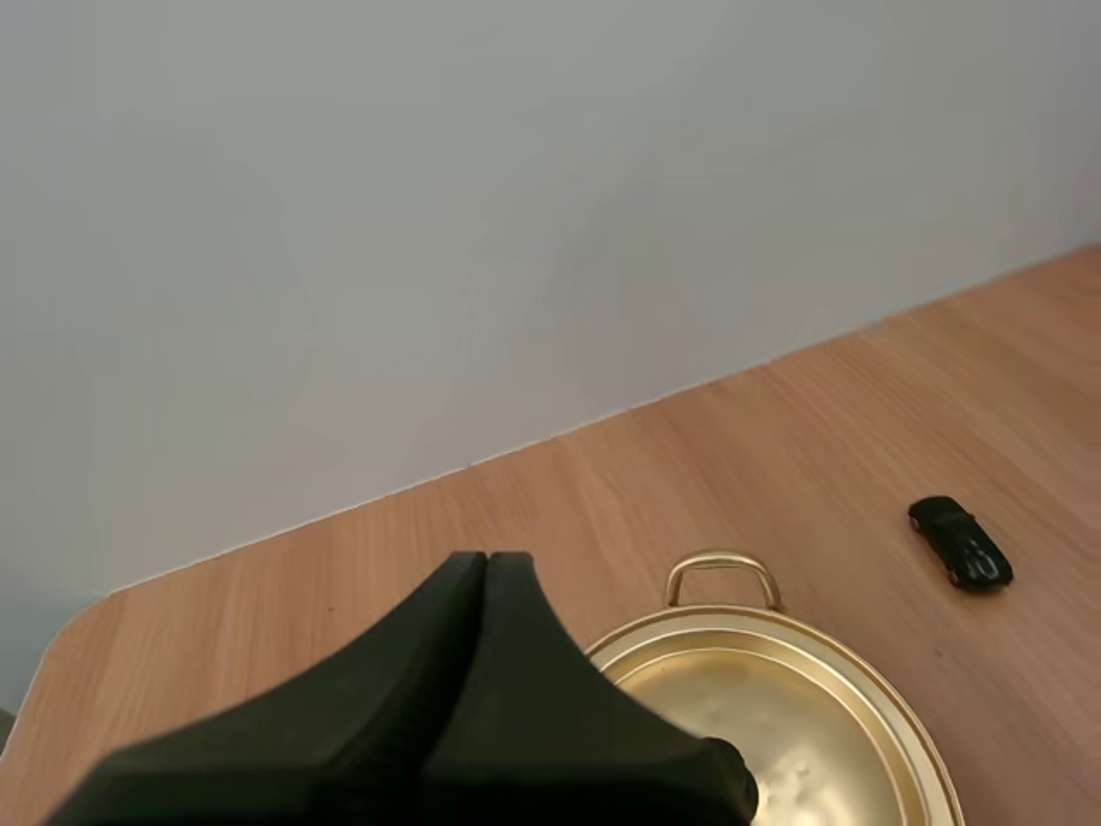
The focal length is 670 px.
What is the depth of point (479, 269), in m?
0.441
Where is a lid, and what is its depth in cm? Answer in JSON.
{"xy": [835, 747], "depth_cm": 26.6}
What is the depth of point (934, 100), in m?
0.457
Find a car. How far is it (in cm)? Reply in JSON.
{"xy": [981, 568], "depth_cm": 35.8}
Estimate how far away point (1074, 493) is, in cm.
40.1
